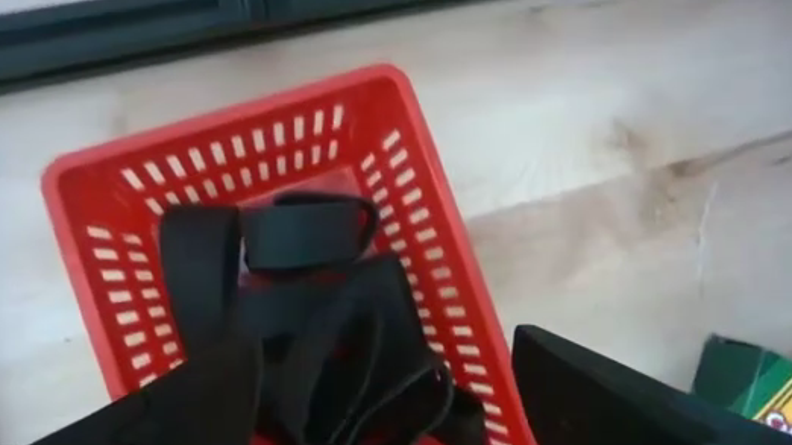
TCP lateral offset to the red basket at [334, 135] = 1.6 cm left
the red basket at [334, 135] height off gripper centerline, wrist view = 3.7 cm up
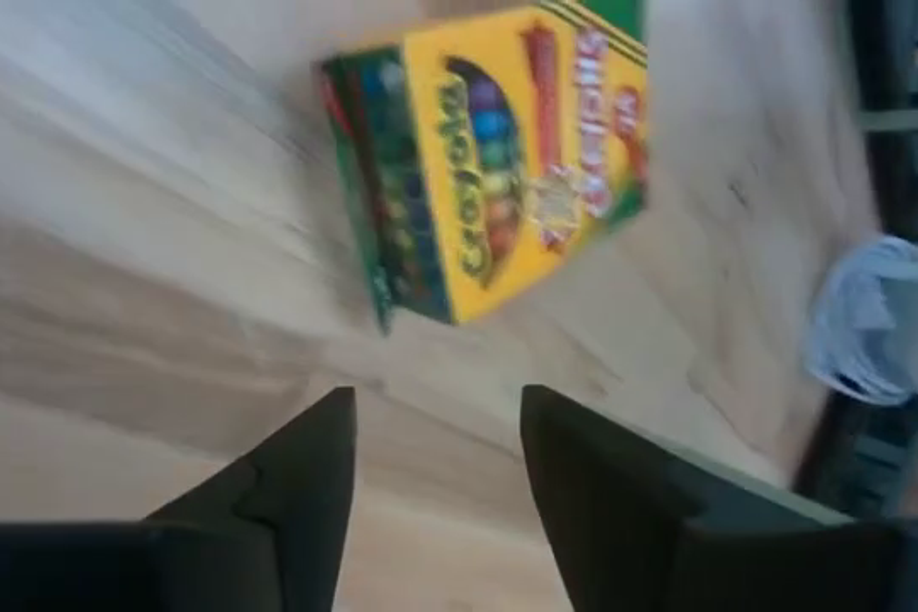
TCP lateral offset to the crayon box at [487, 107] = 1.4 cm right
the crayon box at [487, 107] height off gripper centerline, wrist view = 5.6 cm up
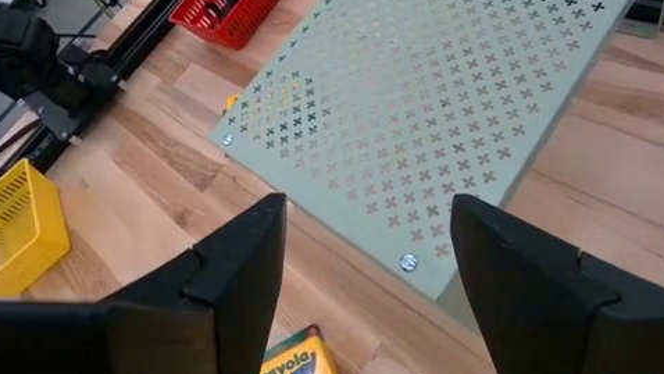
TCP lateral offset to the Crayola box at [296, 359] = 3.4 cm left
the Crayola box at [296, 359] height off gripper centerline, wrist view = 22.7 cm down
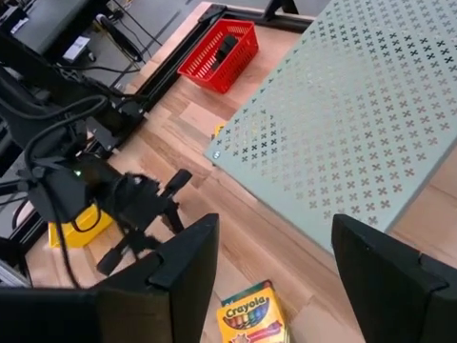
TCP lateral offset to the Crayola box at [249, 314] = 0.8 cm left
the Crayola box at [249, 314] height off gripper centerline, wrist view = 21.9 cm down
